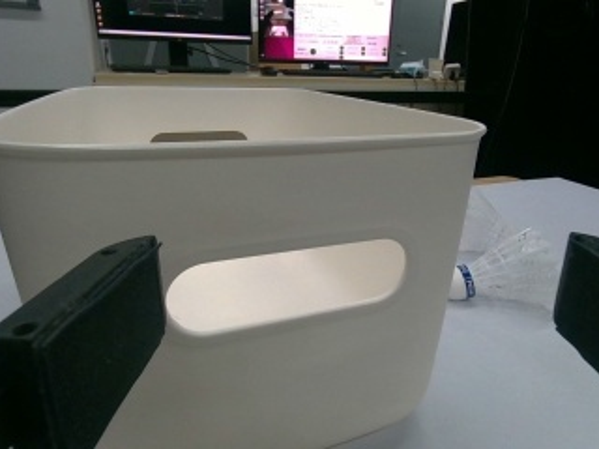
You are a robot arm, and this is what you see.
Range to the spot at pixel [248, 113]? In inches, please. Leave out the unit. 14
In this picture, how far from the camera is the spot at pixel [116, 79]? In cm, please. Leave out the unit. 128
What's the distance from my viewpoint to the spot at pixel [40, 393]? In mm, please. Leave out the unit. 55
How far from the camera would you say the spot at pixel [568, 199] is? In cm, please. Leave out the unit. 57
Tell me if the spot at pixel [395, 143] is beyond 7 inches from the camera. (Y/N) N.
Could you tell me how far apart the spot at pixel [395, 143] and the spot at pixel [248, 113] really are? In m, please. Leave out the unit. 0.25
